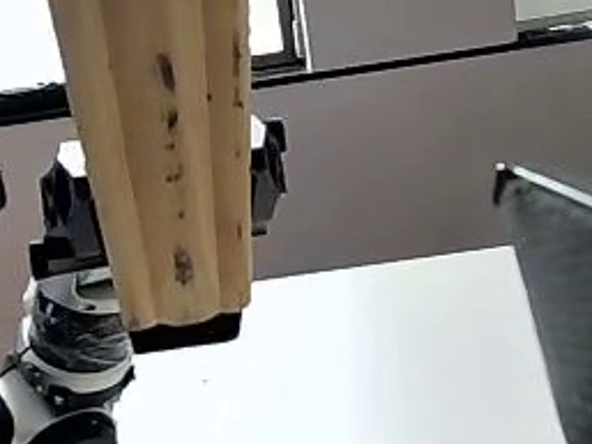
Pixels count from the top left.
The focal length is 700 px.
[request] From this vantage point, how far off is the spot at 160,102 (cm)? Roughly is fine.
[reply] 13 cm.
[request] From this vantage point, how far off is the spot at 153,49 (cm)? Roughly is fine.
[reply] 12 cm.
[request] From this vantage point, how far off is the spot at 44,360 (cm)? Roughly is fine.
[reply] 40 cm.
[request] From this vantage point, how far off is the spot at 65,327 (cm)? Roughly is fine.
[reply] 39 cm.
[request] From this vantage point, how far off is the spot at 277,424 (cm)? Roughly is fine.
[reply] 65 cm.
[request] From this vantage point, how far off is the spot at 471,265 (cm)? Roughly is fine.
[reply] 90 cm.
